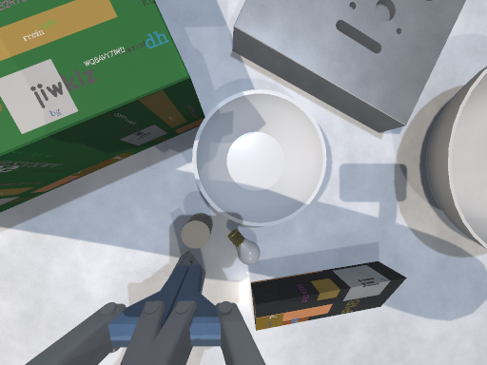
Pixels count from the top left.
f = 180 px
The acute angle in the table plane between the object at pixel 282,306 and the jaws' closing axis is 6 deg.
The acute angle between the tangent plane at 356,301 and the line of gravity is 59 deg.
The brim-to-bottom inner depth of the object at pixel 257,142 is 0.028 m.
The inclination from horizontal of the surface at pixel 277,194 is 45 deg.
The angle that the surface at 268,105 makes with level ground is 51 deg.
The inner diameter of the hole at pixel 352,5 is 0.006 m.
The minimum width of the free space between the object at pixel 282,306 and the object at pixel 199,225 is 0.068 m.
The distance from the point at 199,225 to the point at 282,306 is 0.108 m.
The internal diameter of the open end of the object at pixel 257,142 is 0.107 m.
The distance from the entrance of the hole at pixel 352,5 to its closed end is 0.004 m.
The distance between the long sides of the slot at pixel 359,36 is 0.009 m.
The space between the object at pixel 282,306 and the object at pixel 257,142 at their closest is 0.066 m.
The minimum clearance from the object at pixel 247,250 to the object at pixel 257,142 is 0.018 m.
